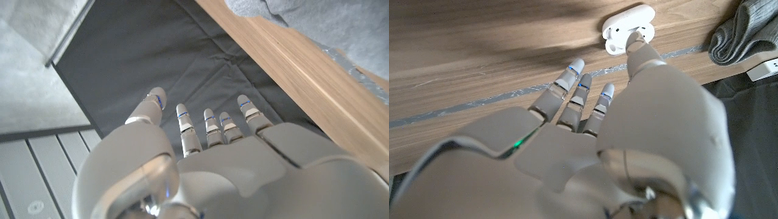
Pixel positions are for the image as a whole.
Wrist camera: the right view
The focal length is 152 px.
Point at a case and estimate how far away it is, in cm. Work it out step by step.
Position in the image: (626, 26)
Opposite edges: (606, 40), (652, 19)
Size in pixels = √((652 − 606)² + (40 − 19)²) = 51 px
Actual size ≈ 5.6 cm
Depth = focal length × actual size ÷ size in pixels = 152 × 5.6 ÷ 51 = 16.7 cm
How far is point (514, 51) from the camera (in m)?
0.170
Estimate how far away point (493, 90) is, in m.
0.222
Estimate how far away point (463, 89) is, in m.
0.200
